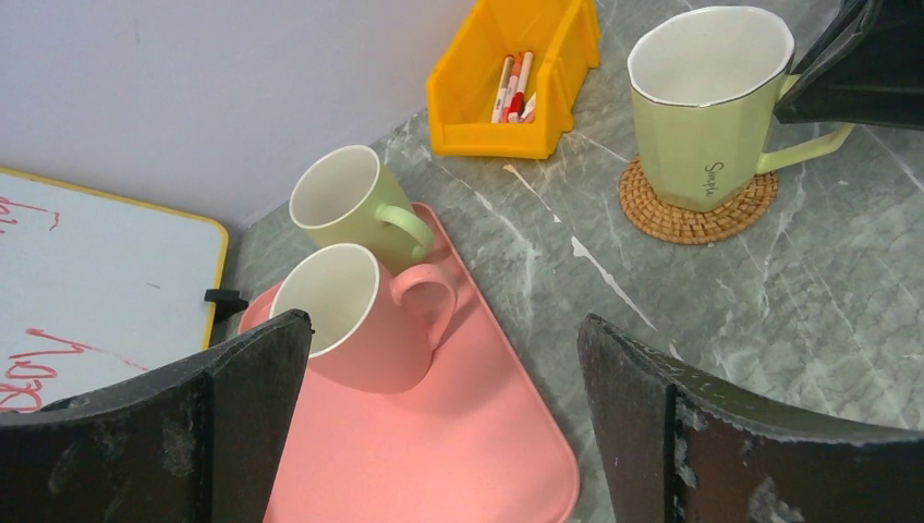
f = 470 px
the woven coaster @ x=678, y=226 sideways distance from gripper:
right by 16.1cm
sideways alignment to the pink mug @ x=374, y=345:
left by 4.8cm
the yellow bin @ x=518, y=32 lateral side relative to the gripper:
right
the pink mug @ x=374, y=345 ahead of fingertips along the tool axis:
6.2cm
finger-to-pink tray @ x=447, y=452 gap:
20.2cm
